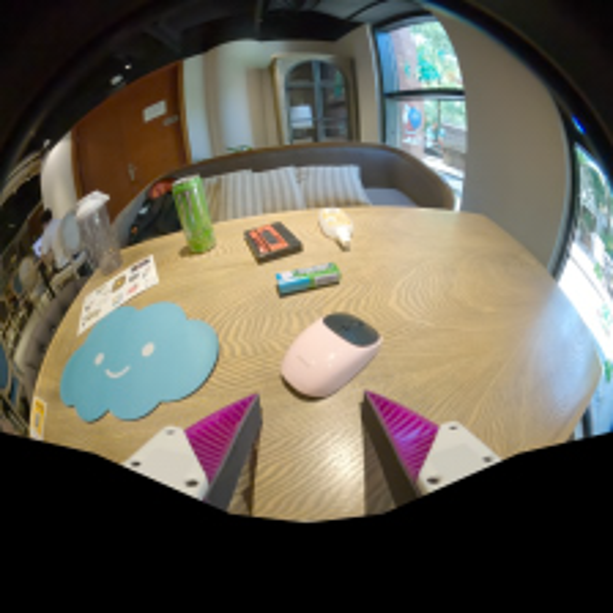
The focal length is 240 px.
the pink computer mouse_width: 0.057 m.
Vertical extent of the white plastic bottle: 0.024 m.
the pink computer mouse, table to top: 0.034 m.
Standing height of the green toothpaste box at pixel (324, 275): 0.023 m.
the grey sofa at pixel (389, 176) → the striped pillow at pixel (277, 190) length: 0.712 m.
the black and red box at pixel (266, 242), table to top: 0.017 m.
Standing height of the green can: 0.140 m.
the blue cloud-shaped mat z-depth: 0.237 m.
